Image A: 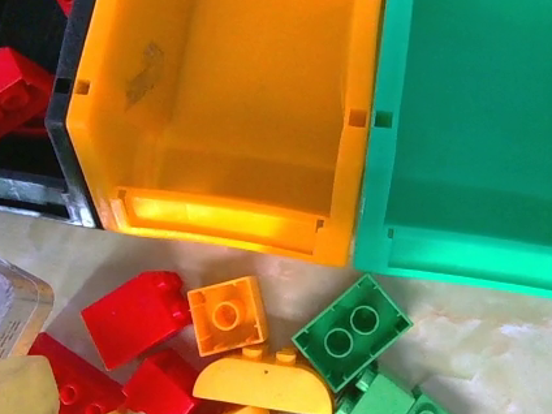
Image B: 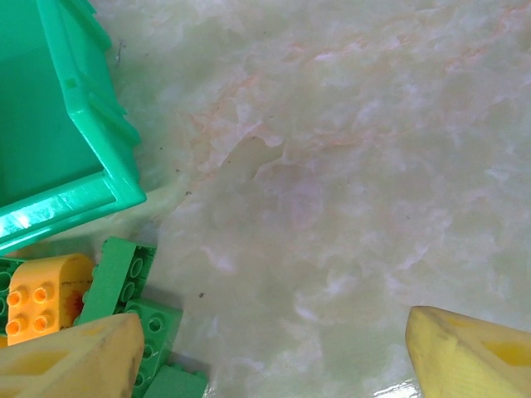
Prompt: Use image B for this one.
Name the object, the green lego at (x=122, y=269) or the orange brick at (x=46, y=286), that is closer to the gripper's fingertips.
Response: green lego

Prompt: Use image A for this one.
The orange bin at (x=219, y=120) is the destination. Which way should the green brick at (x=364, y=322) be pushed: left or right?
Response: left

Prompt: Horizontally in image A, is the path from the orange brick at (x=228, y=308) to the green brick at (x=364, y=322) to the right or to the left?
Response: right

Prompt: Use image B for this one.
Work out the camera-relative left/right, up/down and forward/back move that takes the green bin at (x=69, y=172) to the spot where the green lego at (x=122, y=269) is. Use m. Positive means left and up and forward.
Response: (-0.063, -0.063, -0.049)

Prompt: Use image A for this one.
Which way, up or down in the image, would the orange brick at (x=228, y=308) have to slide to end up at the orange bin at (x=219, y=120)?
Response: up

